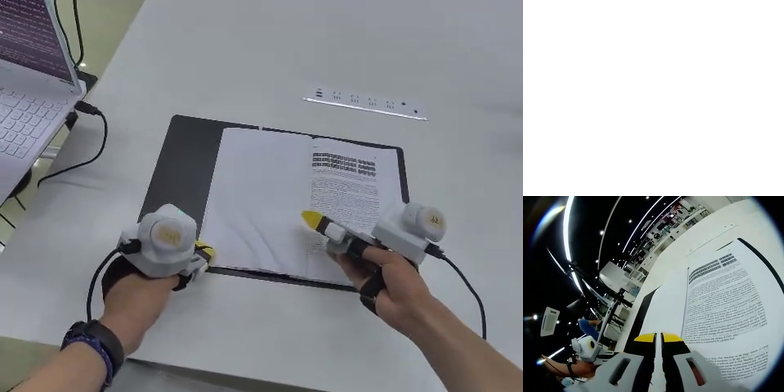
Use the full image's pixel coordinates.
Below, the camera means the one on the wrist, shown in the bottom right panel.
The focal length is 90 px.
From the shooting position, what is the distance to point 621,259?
4959 millimetres

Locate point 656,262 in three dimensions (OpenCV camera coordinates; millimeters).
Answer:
(-5, -334, 825)

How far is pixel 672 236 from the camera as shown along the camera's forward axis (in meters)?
1.784

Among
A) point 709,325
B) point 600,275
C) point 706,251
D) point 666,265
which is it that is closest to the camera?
point 709,325

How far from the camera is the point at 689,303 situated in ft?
0.537

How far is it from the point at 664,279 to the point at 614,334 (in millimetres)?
1588

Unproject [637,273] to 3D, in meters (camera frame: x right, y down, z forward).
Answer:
(-0.703, -0.859, 3.095)

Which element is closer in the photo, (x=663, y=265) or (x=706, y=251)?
(x=706, y=251)

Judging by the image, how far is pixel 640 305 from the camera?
0.457m

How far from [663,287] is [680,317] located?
7.23 inches

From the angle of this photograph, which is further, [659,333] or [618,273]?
[618,273]

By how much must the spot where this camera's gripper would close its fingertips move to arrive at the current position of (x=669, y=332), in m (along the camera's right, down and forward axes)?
(0.022, 0.012, 0.037)

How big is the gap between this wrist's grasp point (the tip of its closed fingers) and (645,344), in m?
0.054

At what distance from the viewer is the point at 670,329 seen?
165 millimetres

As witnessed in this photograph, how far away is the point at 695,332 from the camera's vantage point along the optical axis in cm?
11.5

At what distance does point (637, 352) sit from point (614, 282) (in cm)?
451.0

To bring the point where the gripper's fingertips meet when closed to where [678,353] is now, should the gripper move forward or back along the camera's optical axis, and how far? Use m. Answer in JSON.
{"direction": "back", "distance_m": 0.064}

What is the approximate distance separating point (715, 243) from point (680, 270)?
0.170m

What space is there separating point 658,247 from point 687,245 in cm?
249.2

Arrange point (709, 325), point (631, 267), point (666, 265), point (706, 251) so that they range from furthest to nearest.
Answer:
point (631, 267) > point (666, 265) > point (706, 251) > point (709, 325)

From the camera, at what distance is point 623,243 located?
426.3 cm

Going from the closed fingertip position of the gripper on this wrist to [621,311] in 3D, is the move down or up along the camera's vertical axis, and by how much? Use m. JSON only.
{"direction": "down", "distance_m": 0.283}

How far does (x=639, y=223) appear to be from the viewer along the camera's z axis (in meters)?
3.574

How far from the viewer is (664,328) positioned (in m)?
0.183

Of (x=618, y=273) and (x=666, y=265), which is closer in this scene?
(x=666, y=265)

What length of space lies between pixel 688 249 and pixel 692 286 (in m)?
0.254

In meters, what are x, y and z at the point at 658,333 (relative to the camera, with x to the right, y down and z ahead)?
(0.004, 0.088, 0.193)
